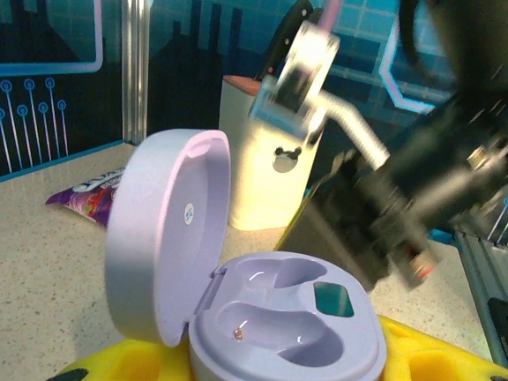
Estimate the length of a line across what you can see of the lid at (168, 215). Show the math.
Actual span ≈ 3.8 cm
Endpoints: (144, 340), (186, 130)
Span in the image = √((186 - 144)² + (340 - 130)²) = 214 px
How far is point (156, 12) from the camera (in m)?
0.68
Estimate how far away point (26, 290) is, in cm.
34.3
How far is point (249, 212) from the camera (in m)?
0.51
